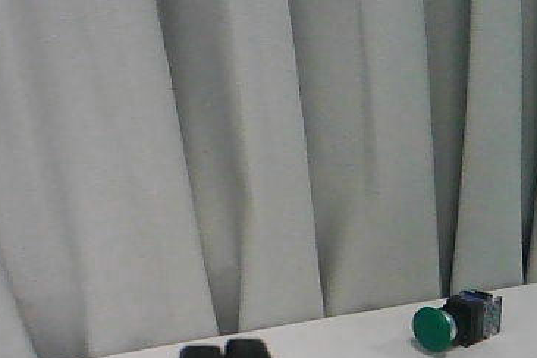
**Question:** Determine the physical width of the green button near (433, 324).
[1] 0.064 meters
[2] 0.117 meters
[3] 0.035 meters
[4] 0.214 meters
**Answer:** [3]

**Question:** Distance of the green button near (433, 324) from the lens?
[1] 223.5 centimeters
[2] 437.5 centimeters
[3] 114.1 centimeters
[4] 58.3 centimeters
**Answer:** [4]

